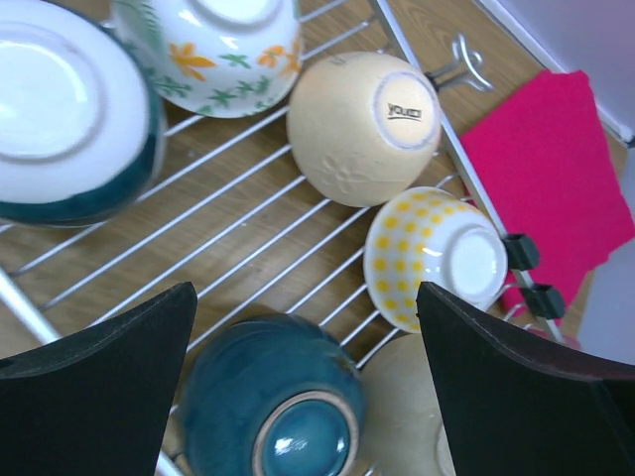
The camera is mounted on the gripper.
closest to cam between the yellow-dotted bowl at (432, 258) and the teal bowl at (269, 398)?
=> The teal bowl.
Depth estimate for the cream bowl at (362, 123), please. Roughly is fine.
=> 23 centimeters.
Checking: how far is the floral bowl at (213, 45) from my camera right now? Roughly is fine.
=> 21 centimeters.
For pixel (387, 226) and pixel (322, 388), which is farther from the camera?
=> Pixel (387, 226).
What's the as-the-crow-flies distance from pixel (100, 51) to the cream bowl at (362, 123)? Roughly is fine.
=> 14 centimeters.
